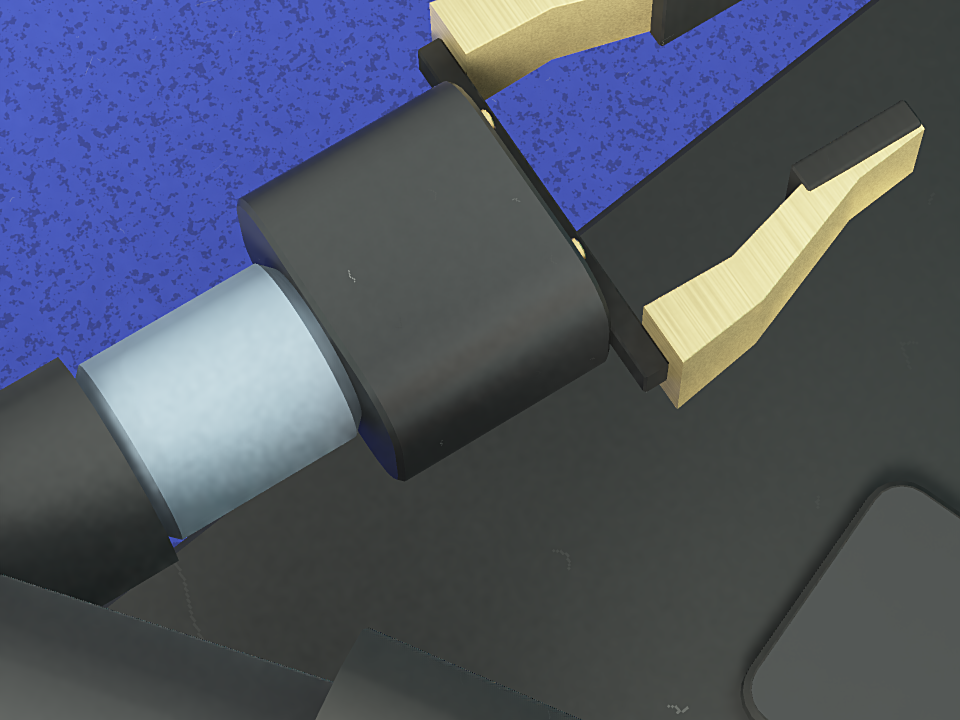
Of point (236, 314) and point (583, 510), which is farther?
point (583, 510)

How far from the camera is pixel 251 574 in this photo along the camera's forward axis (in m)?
0.782

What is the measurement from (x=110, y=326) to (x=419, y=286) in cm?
99.4

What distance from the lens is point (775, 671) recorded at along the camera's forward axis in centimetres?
77.4

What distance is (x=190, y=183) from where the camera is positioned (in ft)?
5.248

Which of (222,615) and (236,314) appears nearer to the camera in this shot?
(236,314)

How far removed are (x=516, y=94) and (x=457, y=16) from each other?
0.996 meters

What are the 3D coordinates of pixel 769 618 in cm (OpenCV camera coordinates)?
(7.5, 6.7, 78.6)

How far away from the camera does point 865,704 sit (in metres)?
0.773

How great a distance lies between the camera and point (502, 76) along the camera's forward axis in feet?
2.120

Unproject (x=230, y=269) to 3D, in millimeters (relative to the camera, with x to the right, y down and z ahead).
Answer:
(-131, -48, 1588)

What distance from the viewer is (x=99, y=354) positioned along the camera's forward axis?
606 mm

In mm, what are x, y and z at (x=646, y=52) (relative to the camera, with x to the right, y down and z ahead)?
(90, -166, 1633)

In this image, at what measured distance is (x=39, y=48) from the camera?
1616mm

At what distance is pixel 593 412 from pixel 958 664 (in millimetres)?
115

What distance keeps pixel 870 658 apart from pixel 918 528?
3.7 cm

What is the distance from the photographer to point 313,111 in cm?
161.4

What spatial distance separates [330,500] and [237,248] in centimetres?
81.3

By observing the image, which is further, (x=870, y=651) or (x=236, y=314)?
(x=870, y=651)

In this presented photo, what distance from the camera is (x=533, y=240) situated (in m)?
0.602

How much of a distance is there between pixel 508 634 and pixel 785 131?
0.521ft
